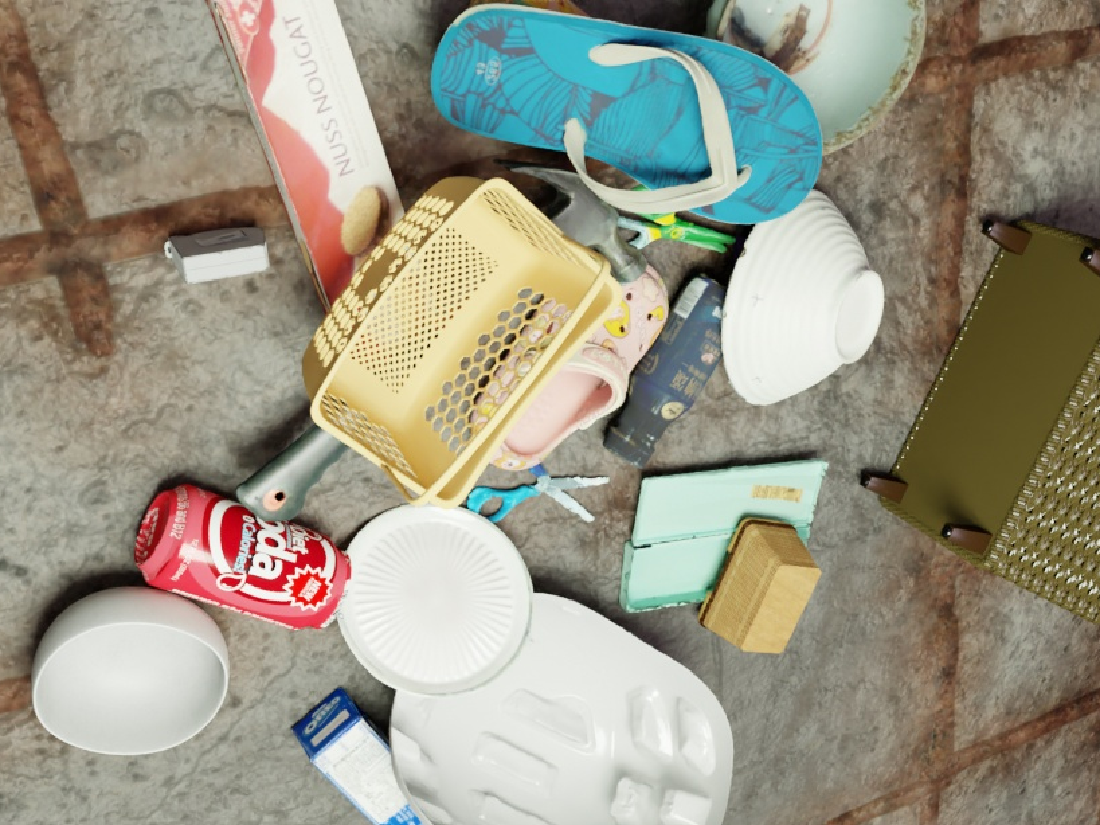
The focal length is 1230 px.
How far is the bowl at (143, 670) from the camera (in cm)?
88.5
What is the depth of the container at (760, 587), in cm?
108.8
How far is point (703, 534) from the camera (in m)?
1.08
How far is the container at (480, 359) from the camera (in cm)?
76.4
